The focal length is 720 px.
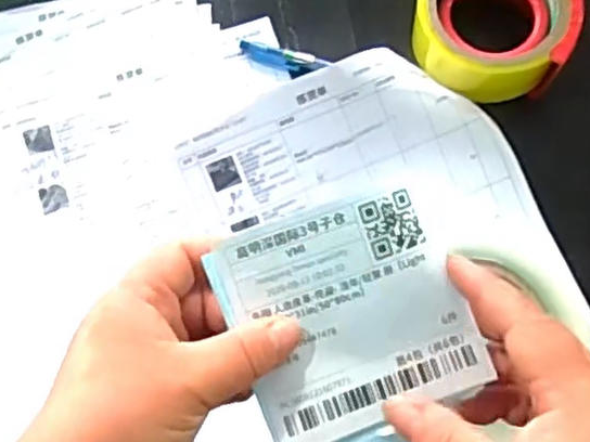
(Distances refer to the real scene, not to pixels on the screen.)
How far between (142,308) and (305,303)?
0.233 feet

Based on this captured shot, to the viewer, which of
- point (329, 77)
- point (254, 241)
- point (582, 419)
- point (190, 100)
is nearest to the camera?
point (582, 419)

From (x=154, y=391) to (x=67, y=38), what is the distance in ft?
1.047

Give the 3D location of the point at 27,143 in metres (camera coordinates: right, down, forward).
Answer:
(-0.184, -0.054, 0.488)

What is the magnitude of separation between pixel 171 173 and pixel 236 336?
201 mm

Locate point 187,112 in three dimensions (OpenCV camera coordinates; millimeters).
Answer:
(-75, -75, 489)

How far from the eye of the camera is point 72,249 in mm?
476

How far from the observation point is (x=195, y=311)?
337 millimetres

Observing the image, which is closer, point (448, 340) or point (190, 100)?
point (448, 340)

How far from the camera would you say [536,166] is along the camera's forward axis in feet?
1.656

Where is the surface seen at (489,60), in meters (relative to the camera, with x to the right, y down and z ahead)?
(0.124, -0.103, 0.453)

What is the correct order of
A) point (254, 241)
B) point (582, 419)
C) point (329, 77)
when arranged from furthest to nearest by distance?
point (329, 77) → point (254, 241) → point (582, 419)

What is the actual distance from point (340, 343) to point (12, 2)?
0.382 m

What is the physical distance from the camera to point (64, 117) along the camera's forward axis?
1.618 ft

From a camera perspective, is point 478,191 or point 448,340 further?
point 478,191

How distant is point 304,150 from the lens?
0.459 meters

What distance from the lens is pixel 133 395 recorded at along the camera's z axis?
0.277 metres

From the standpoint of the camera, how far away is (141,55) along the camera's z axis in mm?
500

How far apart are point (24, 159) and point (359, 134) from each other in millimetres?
229

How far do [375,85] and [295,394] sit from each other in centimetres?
20.5

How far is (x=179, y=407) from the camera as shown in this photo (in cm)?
28.3

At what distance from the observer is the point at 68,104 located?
49.4cm
